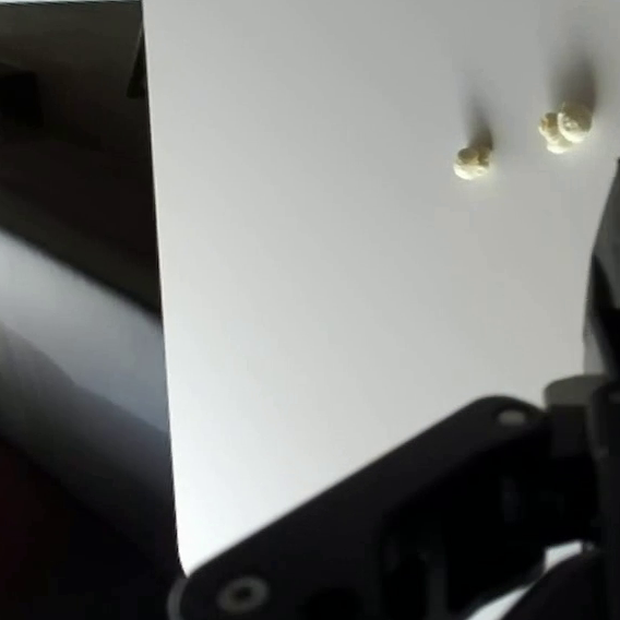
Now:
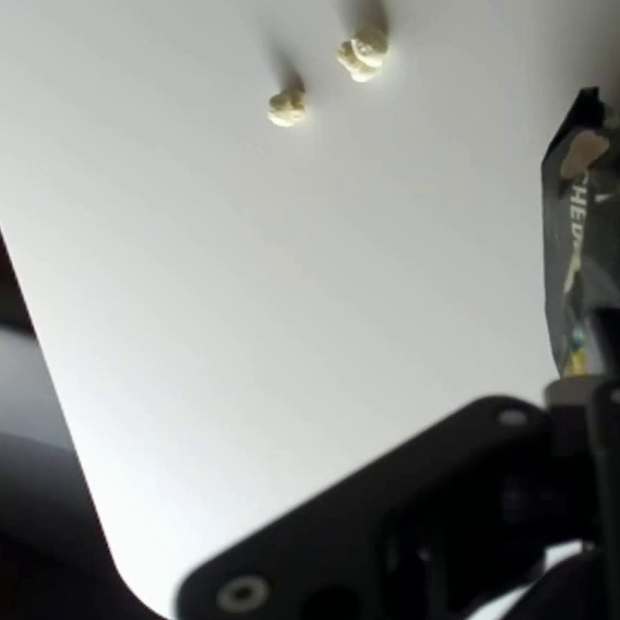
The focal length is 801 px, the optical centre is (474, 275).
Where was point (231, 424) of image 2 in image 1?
[334, 445]
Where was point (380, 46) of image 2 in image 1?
[584, 124]
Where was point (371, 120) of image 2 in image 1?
[554, 190]
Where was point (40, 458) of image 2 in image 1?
[115, 422]
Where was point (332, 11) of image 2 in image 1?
[541, 83]
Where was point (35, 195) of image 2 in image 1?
[200, 190]
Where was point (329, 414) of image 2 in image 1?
hidden
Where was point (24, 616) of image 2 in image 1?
[65, 569]
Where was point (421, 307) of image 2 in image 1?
hidden
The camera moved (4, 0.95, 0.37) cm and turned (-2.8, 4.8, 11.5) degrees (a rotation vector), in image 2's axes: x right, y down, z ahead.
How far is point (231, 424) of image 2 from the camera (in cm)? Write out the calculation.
In image 1: (334, 445)
Lens distortion: small
With the camera's turn undone = (334, 445) rotated by (2.8, -4.8, -11.5) degrees = (299, 438)
Shift in x = 299 - 231 = 68 px
Pixels from centre = 299 - 474 = -175 px
Depth = (focal length × move right - pixels from centre × move ahead) / shift = (801 × 4 - (-175) × 0.37) / 68 = (3204 - (-64.75)) / 68 = 3268.75 / 68 = 48.1 cm
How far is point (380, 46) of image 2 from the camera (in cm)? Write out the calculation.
In image 1: (584, 124)
Lens distortion: small
With the camera's turn undone = (584, 124) rotated by (2.8, -4.8, -11.5) degrees = (481, 72)
Shift in x = 481 - 380 = 101 px
Pixels from centre = 481 - 474 = 7 px
Depth = (focal length × move right - pixels from centre × move ahead) / shift = (801 × 4 - 7 × 0.37) / 101 = (3204 - 2.59) / 101 = 3201.41 / 101 = 31.7 cm
